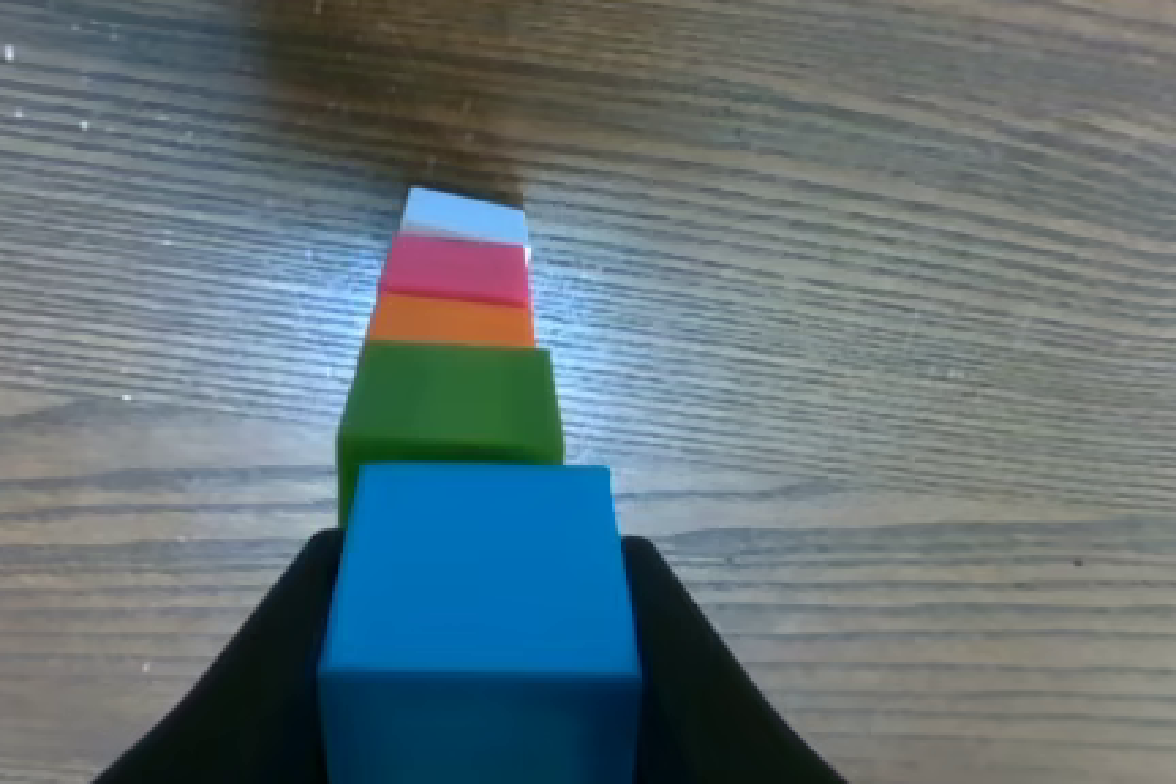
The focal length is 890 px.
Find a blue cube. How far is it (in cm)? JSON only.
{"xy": [483, 671], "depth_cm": 7.0}
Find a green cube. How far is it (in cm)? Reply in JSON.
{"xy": [445, 401], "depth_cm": 10.9}
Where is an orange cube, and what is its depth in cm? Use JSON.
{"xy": [415, 317], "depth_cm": 13.1}
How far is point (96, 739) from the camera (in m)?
0.254
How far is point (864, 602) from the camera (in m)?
0.236
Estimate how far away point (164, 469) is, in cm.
22.1
